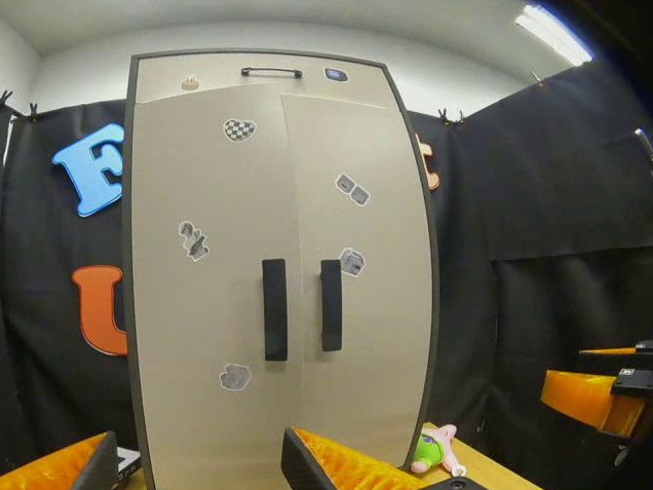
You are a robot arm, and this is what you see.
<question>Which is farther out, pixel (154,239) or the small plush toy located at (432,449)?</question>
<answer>the small plush toy located at (432,449)</answer>
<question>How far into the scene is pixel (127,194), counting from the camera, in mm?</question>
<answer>400mm</answer>
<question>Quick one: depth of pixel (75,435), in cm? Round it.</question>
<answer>64cm</answer>
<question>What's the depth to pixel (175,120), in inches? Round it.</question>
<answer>16in</answer>
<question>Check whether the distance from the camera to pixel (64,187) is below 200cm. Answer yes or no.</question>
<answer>yes</answer>
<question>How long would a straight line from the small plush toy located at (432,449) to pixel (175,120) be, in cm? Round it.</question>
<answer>88cm</answer>
